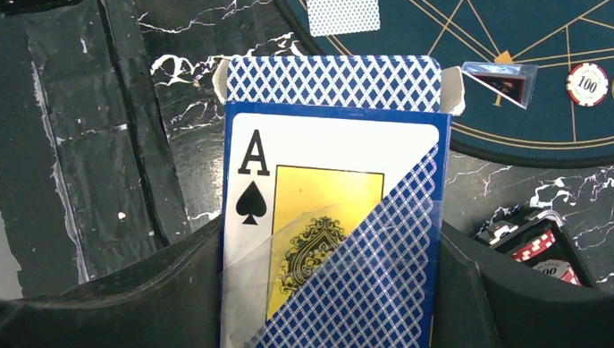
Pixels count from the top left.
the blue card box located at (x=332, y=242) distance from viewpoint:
110 mm
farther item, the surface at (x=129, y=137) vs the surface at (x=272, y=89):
The surface at (x=129, y=137)
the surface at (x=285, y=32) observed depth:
344 mm
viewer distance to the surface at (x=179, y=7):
343 mm
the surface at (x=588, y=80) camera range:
340 mm
